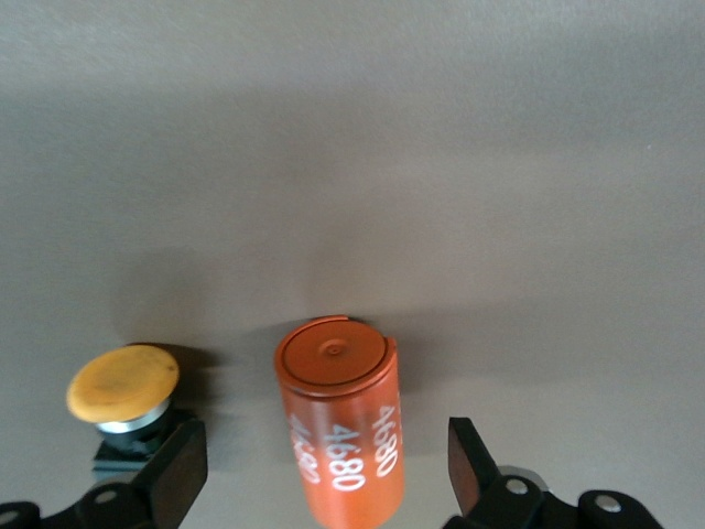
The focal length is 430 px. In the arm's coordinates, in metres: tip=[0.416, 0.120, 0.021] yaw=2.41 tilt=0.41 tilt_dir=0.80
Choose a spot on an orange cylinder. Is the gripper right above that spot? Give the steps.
Orange cylinder: at (340, 430)
Going straight down, the gripper lands at: (329, 430)
Offset right in the image ~ 0.005 m
Offset up in the image ~ 0.011 m
Image right, in the arm's axes = (cos(yaw), sin(yaw)) = (cos(2.41), sin(2.41)) = (-0.744, 0.668)
Image up, in the arm's axes = (-sin(yaw), cos(yaw)) = (-0.668, -0.744)
Move = offset right * image right + offset up * image up = 0.005 * (-0.744, 0.668) + 0.011 * (-0.668, -0.744) = (-0.011, -0.005) m
Target = tip + move = (0.416, 0.120) + (-0.011, -0.005) = (0.405, 0.115) m
Distance to move = sqrt((-0.011)**2 + (-0.005)**2) = 0.012 m
Lined up (within 0.02 m)? 0.012 < 0.02, so yes
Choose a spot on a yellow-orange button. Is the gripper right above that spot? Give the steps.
Yellow-orange button: at (121, 387)
Going straight down, the gripper lands at: (329, 430)
Offset right in the image ~ -0.081 m
Offset up in the image ~ 0.016 m
Image right, in the arm's axes = (cos(yaw), sin(yaw)) = (cos(2.41), sin(2.41)) = (-0.744, 0.668)
Image up, in the arm's axes = (-sin(yaw), cos(yaw)) = (-0.668, -0.744)
Move = offset right * image right + offset up * image up = -0.081 * (-0.744, 0.668) + 0.016 * (-0.668, -0.744) = (0.050, -0.066) m
Target = tip + move = (0.416, 0.120) + (0.050, -0.066) = (0.466, 0.054) m
Distance to move = sqrt(0.050**2 + (-0.066)**2) = 0.083 m
Lined up (within 0.02 m)? 0.083 >= 0.02, so no
